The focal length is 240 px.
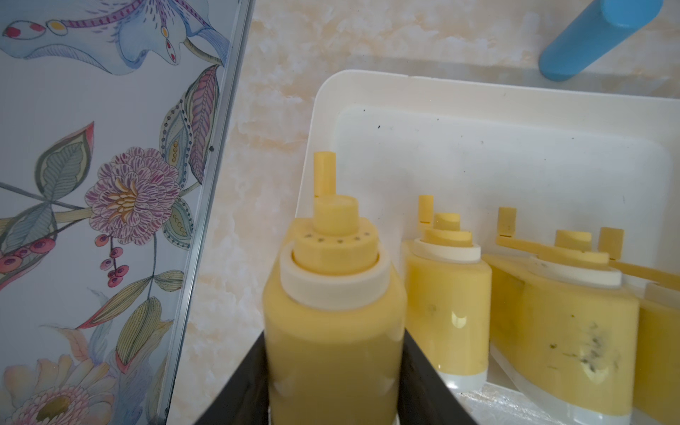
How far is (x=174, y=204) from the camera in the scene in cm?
27.5

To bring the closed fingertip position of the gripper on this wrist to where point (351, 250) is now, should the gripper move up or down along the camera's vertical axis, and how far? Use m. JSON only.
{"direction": "up", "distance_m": 0.039}

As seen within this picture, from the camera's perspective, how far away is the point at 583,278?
0.374 ft

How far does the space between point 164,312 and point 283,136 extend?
0.830 feet

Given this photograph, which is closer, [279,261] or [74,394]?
[279,261]

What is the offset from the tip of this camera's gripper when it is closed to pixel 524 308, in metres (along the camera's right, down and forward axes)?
(0.100, 0.000, 0.032)

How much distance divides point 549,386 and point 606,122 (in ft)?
0.566

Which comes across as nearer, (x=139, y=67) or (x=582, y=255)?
(x=582, y=255)

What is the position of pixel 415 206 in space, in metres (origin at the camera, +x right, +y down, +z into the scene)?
(0.067, 0.000, 0.204)

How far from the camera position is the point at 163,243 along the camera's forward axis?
0.271 meters

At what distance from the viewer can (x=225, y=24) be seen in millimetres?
290

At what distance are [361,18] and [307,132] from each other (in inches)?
4.27

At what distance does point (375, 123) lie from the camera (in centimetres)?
21.3

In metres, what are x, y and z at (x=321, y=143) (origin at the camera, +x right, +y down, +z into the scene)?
(-0.013, -0.051, 0.206)

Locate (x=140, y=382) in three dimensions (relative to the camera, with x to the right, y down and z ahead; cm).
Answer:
(-23.1, 19.3, 28.0)

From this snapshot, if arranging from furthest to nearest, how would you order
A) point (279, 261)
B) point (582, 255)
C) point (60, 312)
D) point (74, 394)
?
point (74, 394) > point (60, 312) > point (582, 255) > point (279, 261)

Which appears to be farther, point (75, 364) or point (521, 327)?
point (75, 364)

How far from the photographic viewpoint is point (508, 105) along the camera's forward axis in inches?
6.78

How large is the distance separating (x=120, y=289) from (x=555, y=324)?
0.343 metres

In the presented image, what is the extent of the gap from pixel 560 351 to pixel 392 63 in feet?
0.712

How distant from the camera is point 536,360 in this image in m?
0.119

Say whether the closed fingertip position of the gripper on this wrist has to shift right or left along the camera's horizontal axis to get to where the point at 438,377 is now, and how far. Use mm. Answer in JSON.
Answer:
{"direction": "right", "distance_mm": 29}

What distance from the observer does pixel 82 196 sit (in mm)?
192

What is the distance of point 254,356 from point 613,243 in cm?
22.8

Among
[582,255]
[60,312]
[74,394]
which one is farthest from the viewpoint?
[74,394]

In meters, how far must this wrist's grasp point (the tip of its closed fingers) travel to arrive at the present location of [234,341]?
0.192

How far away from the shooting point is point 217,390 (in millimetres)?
242
